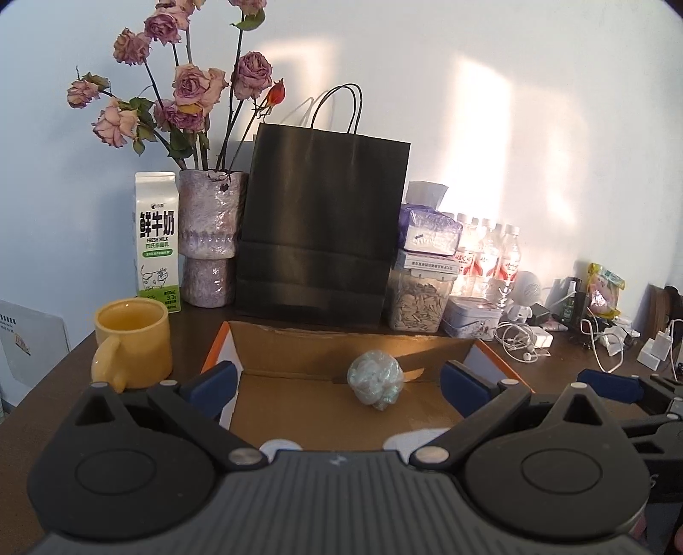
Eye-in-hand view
I need to know which of the point at (189, 153) and the point at (338, 125) is farther from the camera.
Options: the point at (338, 125) | the point at (189, 153)
=> the point at (338, 125)
how far is the point at (189, 153) from the point at (592, 270) in real life
Options: 53.2 centimeters | 330.3 centimeters | 179.7 centimeters | 97.8 centimeters
=> 97.8 centimeters
Say which is nearer to the lens: the point at (307, 296) or the point at (592, 270).
Options: the point at (307, 296) | the point at (592, 270)
=> the point at (307, 296)
